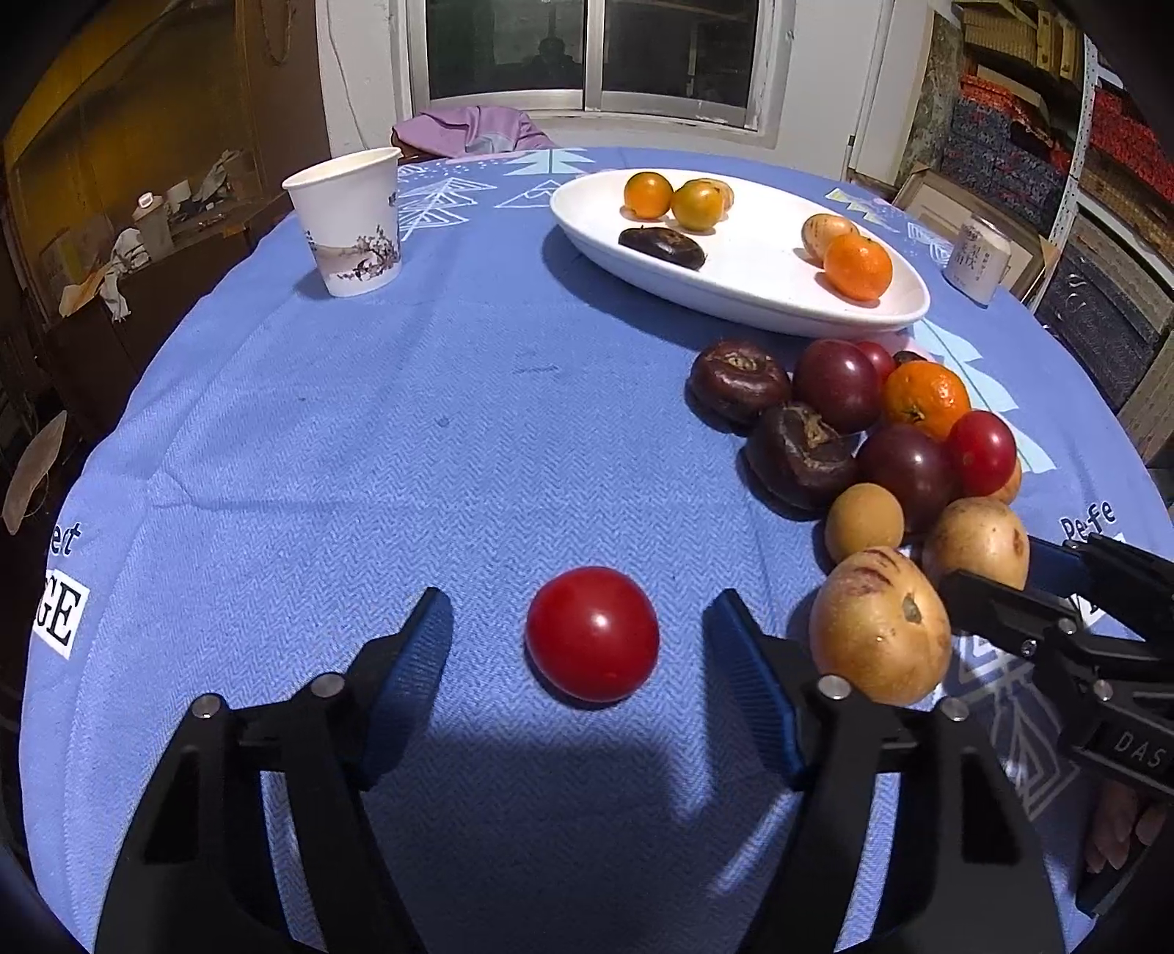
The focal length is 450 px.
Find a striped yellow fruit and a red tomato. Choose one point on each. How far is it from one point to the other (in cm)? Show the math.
Striped yellow fruit: at (879, 625), depth ≈ 8.7 cm
Red tomato: at (593, 635), depth ≈ 9.3 cm
Gap across the image ≈ 6.9 cm
Depth gap = 9.3 - 8.7 = 0.6 cm
Total distance = √(gap across the image² + depth gap²) = √(6.9² + 0.6²) = 6.9 cm
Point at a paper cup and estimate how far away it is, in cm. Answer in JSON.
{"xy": [352, 220], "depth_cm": 19.7}
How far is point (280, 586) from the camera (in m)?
0.119
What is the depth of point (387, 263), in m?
0.236
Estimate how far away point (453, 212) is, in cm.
32.7
